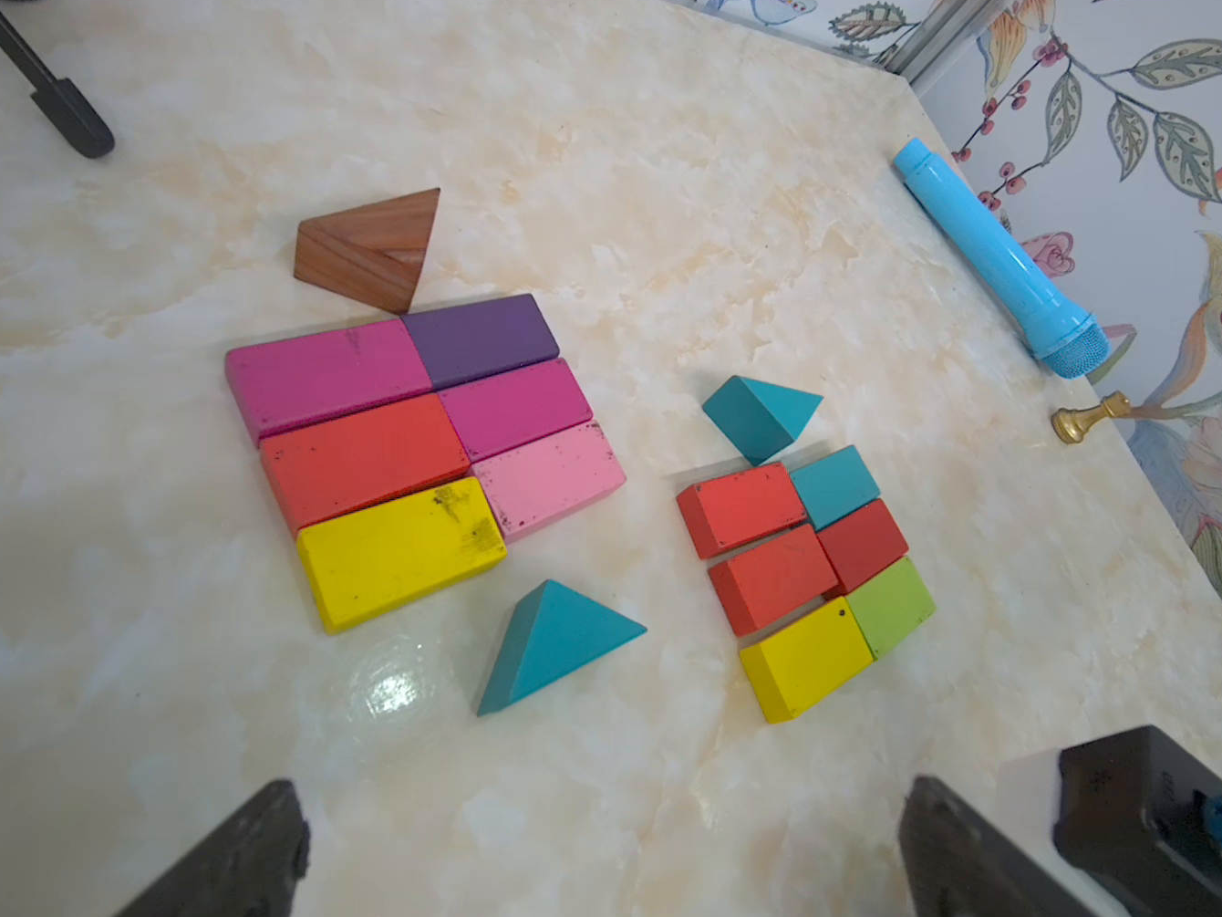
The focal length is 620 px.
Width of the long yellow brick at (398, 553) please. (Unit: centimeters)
The true width of the long yellow brick at (398, 553) is 3.1 centimeters.
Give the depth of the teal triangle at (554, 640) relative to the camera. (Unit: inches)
Looking through the camera, the teal triangle at (554, 640) is about 7.6 inches away.
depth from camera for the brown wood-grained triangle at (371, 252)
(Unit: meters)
From the lens, the brown wood-grained triangle at (371, 252) is about 0.220 meters away.
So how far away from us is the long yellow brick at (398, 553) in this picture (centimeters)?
The camera sees the long yellow brick at (398, 553) at a depth of 19.6 centimeters.
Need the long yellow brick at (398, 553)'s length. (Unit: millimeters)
Along its longest axis, the long yellow brick at (398, 553) measures 61 millimeters.
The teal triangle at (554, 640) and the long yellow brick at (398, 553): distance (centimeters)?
The vector from the teal triangle at (554, 640) to the long yellow brick at (398, 553) has a length of 5.6 centimeters.
